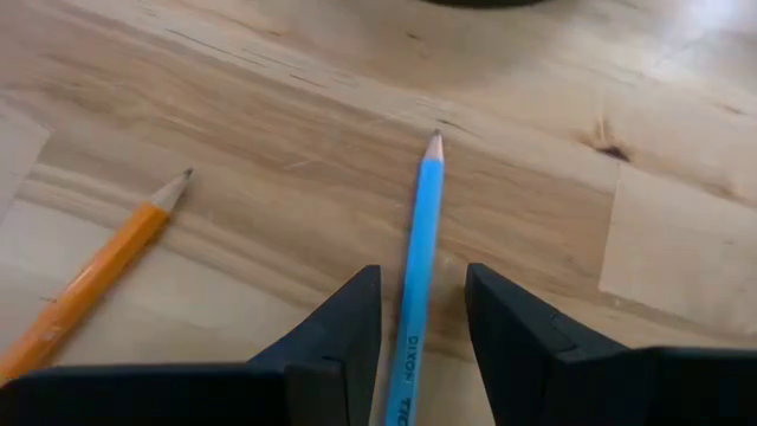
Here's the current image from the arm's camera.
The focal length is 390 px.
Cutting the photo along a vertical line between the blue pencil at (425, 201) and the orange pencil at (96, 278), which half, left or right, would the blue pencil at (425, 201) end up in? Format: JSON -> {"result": "right"}
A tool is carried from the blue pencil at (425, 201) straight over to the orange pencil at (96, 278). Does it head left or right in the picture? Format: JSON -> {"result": "left"}
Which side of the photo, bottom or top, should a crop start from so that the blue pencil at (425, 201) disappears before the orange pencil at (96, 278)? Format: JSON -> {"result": "top"}
